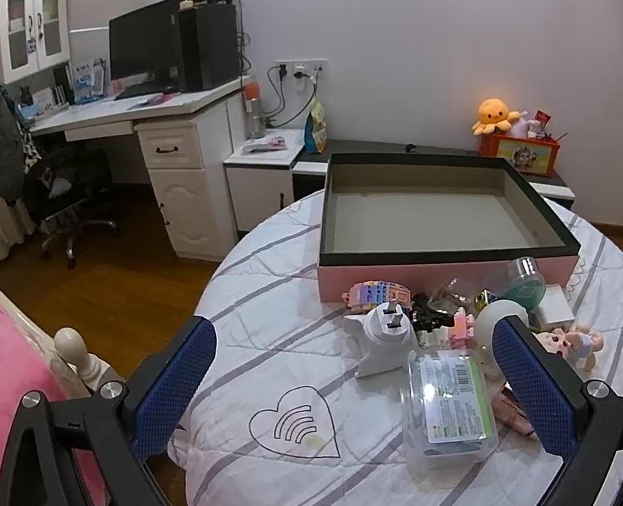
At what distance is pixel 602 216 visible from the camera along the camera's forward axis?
135.7cm

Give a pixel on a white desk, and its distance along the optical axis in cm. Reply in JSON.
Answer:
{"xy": [163, 121], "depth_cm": 110.2}

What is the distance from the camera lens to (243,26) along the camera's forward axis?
1.29 m

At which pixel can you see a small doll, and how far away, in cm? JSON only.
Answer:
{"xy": [573, 345], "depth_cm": 21.1}

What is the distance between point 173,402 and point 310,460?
16.5cm

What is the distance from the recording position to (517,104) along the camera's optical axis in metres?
1.20

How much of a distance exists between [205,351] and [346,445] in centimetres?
16.1

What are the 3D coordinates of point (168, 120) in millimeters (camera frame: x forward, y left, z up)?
(1097, 546, 475)

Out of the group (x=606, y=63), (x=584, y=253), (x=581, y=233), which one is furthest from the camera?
(x=606, y=63)

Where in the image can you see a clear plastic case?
(449, 408)

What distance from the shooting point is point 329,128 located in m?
1.52

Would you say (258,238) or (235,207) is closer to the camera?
(258,238)

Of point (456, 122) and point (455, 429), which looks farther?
point (456, 122)

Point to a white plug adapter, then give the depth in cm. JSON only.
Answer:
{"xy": [384, 343], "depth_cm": 24.2}

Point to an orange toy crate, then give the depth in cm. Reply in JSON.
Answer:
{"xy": [519, 153], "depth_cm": 114.0}

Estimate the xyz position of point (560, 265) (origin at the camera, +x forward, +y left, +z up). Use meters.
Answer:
(0.284, -0.262, -0.020)

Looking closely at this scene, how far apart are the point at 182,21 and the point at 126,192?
141.1 centimetres

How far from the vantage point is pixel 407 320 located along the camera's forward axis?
9.58 inches

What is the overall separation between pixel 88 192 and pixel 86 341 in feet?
2.72

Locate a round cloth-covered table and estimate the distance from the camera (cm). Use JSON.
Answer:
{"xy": [272, 370], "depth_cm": 26.8}

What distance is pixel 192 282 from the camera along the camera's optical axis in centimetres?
141.0

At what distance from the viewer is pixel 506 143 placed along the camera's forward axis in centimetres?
113.3

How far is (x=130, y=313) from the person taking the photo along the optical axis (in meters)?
1.27
